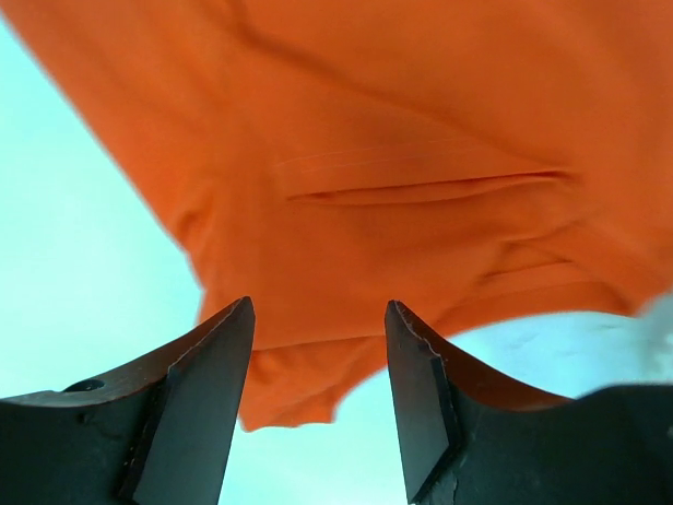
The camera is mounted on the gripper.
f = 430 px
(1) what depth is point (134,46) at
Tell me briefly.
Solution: The camera is separated from point (134,46) by 217 mm.
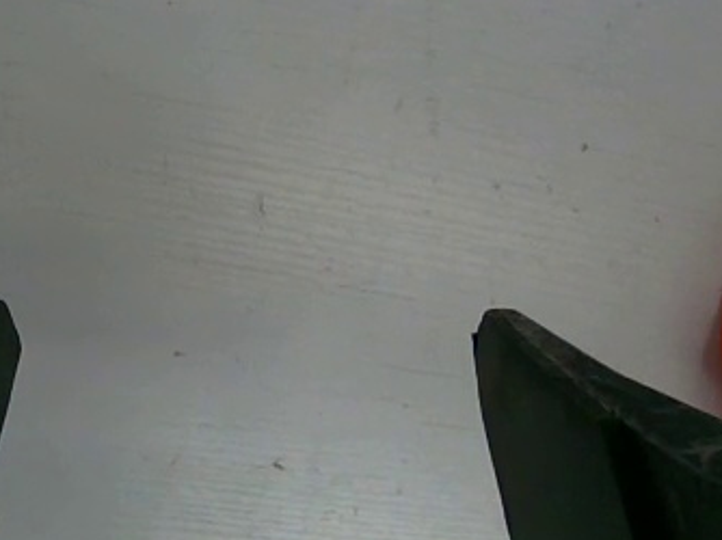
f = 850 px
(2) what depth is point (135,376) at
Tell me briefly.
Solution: The camera is separated from point (135,376) by 256 mm.
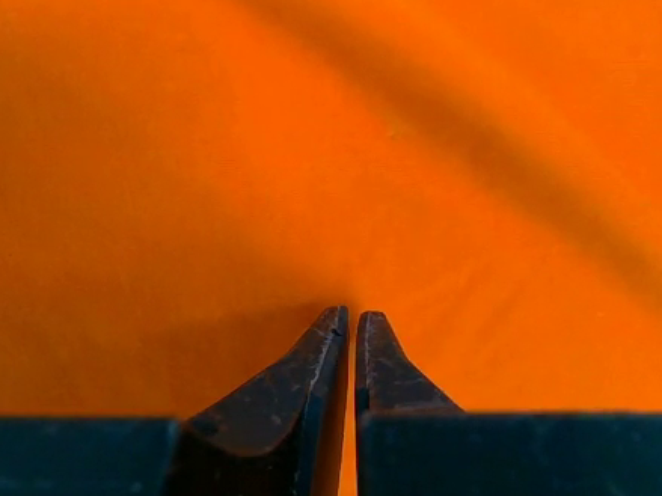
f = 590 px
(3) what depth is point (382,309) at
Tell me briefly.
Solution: The camera is separated from point (382,309) by 163 mm.
